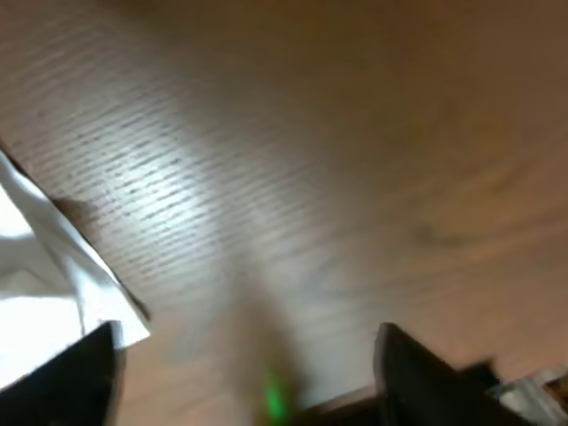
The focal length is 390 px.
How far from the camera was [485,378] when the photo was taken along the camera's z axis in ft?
1.200

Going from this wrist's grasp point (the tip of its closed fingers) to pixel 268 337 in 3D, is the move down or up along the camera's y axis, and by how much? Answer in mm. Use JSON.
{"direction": "down", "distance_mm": 50}

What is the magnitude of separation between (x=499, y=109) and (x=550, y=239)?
0.412ft

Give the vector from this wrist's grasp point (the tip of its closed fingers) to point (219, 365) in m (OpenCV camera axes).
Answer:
(-0.036, 0.071, 0.170)

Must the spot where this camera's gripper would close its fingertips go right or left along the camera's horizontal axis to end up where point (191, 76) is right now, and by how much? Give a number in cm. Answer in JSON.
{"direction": "left", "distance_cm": 2.8}

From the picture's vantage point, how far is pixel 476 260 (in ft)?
0.875

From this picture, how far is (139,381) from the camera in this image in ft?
0.831

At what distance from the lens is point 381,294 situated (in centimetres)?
26.2

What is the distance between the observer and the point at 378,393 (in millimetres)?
344

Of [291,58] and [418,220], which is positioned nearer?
[291,58]

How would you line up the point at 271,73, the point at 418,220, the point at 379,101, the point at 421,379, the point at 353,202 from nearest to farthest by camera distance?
the point at 421,379 < the point at 271,73 < the point at 379,101 < the point at 353,202 < the point at 418,220

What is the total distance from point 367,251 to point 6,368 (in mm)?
205

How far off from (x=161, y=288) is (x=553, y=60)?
225 millimetres

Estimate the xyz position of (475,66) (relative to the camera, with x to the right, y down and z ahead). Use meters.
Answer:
(0.086, -0.066, 0.180)

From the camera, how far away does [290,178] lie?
0.189m

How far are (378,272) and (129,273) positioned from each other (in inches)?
5.88

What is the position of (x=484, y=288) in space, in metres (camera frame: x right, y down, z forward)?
(0.143, 0.054, 0.288)

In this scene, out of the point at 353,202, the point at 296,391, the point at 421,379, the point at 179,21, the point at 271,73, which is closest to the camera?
the point at 421,379

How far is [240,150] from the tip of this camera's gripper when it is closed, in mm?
101

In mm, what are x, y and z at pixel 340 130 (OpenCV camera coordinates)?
(26, -38, 181)

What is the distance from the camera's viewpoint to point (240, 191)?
186mm

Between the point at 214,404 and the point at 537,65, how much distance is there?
0.295m

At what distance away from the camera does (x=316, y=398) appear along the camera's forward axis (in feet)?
1.061

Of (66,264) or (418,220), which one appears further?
(418,220)

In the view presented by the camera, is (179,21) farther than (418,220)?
No

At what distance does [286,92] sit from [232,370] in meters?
0.201

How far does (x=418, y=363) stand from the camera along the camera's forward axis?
76 mm
